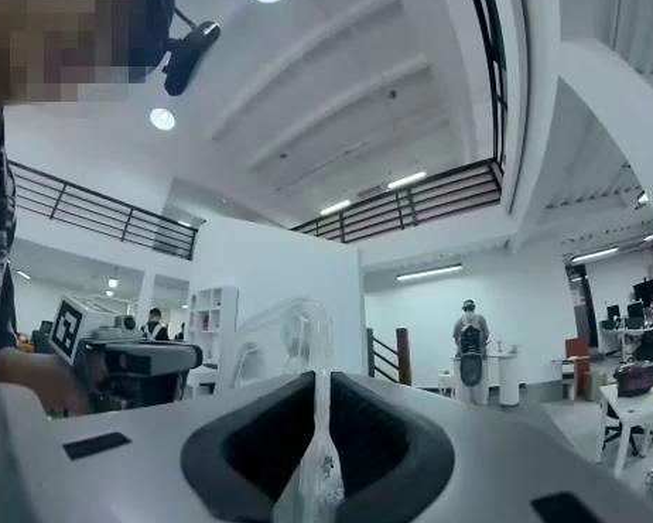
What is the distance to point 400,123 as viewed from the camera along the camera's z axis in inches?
208.39

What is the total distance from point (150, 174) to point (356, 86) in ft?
18.451

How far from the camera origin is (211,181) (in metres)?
5.898

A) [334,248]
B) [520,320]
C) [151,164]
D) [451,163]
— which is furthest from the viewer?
[451,163]

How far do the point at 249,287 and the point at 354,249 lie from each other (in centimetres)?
172.6

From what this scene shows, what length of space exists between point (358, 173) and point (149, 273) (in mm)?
6783

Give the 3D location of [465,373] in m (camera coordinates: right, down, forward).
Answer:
(2.072, 1.647, 2.611)

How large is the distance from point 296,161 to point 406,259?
5.129m

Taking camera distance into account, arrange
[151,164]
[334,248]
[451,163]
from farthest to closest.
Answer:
[451,163]
[151,164]
[334,248]

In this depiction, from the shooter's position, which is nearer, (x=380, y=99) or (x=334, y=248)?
(x=334, y=248)

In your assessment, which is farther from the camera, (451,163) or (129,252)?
(451,163)

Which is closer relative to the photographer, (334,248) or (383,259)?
(334,248)

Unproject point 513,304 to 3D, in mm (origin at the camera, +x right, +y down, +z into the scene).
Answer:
(3571, 784, 3268)

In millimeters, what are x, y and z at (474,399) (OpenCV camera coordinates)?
(2221, 2039, 2471)

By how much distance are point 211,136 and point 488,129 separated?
26.400ft

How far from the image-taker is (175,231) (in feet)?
16.056

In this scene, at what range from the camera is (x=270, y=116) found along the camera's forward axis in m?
5.201

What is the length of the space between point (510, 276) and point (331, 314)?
381.7 centimetres

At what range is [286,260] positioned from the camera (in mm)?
2655

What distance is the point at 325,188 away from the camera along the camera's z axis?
25.892ft

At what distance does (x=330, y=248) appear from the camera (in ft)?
7.523

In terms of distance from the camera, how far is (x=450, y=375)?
3282 mm

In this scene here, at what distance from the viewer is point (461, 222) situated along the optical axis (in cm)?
301.8
